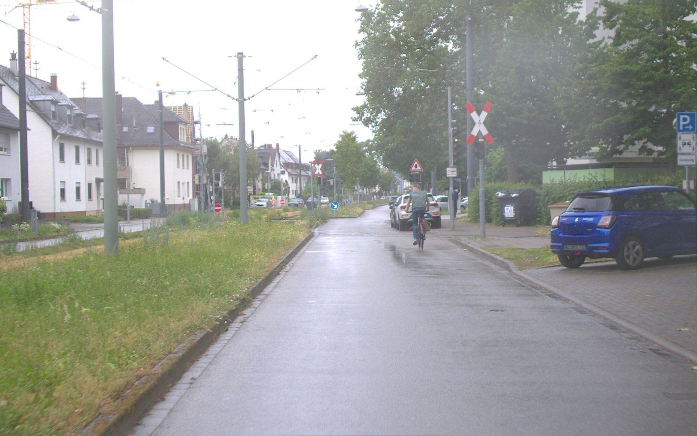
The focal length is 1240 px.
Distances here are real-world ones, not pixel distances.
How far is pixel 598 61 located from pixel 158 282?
1302 inches

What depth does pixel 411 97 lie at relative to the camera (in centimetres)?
7796

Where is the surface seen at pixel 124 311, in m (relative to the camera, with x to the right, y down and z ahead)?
(-2.13, 0.93, 11.96)

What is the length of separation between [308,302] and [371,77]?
5917 centimetres

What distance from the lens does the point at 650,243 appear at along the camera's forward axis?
22094 mm

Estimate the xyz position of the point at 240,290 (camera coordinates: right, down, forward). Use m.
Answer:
(-1.41, 1.02, 16.60)

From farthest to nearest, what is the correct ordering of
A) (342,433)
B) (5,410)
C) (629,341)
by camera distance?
(629,341)
(342,433)
(5,410)

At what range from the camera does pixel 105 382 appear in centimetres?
848

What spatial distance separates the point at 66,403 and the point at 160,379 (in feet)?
5.16

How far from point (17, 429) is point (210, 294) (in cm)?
866

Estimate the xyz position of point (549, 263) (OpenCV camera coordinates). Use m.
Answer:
(4.05, 0.99, 24.84)

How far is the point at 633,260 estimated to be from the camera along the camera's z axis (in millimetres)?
22031

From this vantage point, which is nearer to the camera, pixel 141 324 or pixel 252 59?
pixel 141 324

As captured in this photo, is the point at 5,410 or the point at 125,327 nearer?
the point at 5,410

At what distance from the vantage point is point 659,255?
22.3m

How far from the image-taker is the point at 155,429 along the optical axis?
815cm

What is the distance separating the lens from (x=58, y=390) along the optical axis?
27.1 feet

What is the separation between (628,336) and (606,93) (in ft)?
112

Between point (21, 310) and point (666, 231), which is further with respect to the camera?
point (666, 231)

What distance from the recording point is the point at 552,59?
5117 cm

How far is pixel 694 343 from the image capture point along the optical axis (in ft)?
40.4

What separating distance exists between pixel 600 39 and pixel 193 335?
145ft

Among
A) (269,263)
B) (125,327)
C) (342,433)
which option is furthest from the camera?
(269,263)
